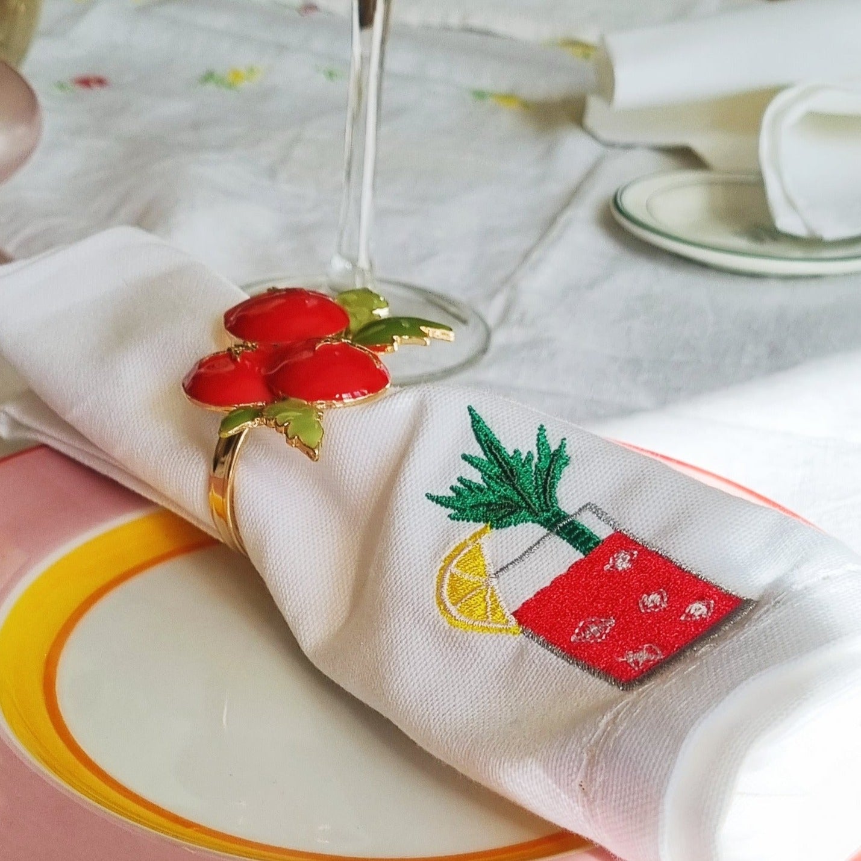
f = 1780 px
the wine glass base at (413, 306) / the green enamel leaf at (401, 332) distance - 18.9 cm
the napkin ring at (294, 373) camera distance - 39.1 cm
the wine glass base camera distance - 60.1 cm
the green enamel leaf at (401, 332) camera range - 41.3 cm
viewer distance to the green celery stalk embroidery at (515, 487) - 37.9 cm
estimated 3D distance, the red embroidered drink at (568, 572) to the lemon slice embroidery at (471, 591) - 2.0 cm
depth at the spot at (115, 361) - 43.4 cm
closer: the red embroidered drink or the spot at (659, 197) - the red embroidered drink
